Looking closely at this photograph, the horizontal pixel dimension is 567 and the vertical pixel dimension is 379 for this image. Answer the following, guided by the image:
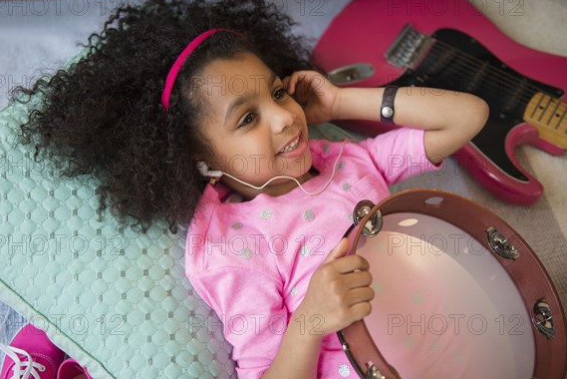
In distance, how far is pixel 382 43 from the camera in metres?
1.40

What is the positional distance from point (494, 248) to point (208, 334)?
0.52 metres

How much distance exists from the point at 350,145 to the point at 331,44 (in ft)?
1.45

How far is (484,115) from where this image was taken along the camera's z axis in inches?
39.4

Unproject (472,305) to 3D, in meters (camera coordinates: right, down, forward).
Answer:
(0.30, 0.18, 0.81)

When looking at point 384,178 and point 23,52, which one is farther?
point 23,52

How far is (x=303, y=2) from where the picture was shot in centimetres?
154

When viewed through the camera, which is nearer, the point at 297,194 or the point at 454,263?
the point at 454,263

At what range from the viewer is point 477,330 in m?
0.79

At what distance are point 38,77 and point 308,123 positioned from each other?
708mm

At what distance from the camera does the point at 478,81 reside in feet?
4.36

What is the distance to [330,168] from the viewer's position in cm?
106

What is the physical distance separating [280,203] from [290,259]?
0.37 feet

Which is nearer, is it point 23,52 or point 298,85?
point 298,85

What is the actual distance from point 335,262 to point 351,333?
0.33 ft

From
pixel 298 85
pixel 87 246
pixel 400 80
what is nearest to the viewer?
pixel 87 246

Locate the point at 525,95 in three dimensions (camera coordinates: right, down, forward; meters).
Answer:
(0.61, -0.24, 1.29)

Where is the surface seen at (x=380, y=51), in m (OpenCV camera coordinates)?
(0.26, -0.38, 1.39)

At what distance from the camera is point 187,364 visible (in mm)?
907

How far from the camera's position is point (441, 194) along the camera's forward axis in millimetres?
786

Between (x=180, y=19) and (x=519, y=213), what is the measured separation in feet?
3.01

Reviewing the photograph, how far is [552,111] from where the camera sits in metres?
1.27

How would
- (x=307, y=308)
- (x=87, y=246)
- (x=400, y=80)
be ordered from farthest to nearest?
(x=400, y=80) > (x=87, y=246) > (x=307, y=308)
